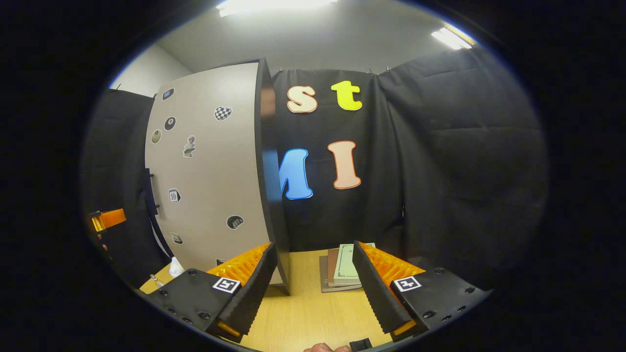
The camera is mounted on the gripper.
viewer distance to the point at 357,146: 93.7 cm
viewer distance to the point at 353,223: 94.7 cm
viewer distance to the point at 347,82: 94.0 cm
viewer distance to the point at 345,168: 93.4 cm
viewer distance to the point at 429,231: 64.4 cm
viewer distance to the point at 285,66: 88.9 cm
